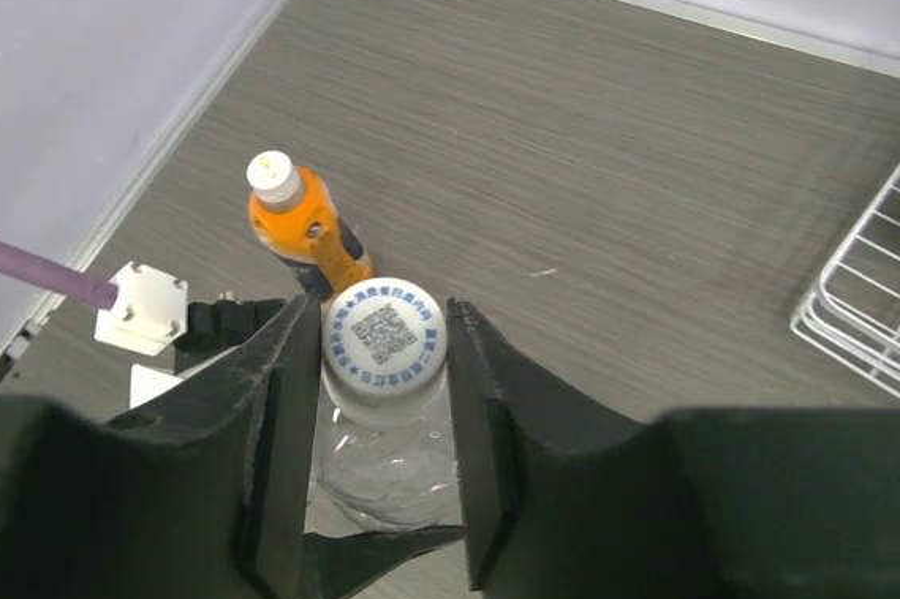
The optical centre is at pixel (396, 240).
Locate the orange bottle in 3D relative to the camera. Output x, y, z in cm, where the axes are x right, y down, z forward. (-6.7, -1.3, 41.8)
